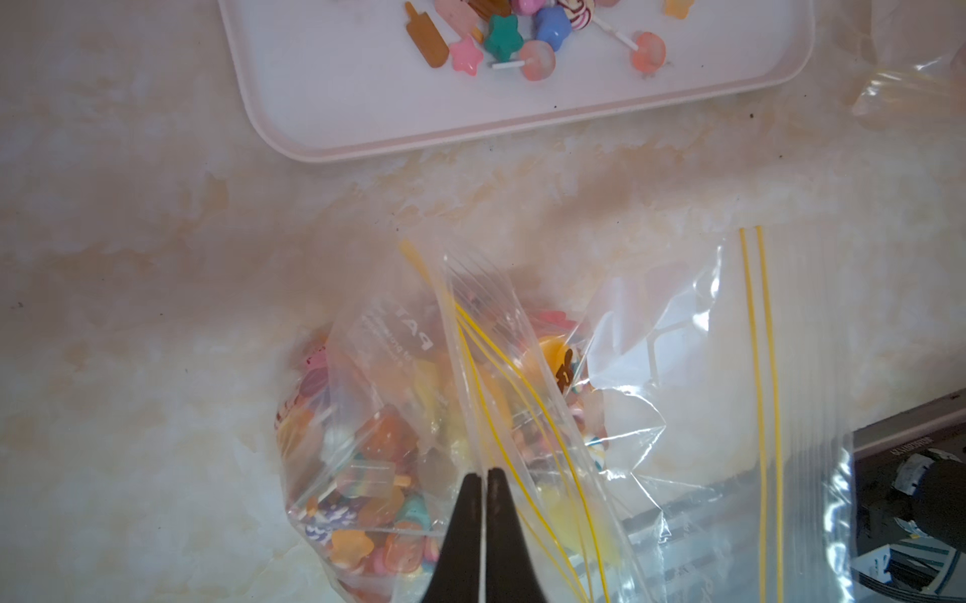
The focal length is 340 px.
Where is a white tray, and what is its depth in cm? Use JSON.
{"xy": [343, 95], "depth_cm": 20.3}
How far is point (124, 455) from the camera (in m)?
0.199
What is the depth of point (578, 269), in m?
0.238
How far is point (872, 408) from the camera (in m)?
0.292
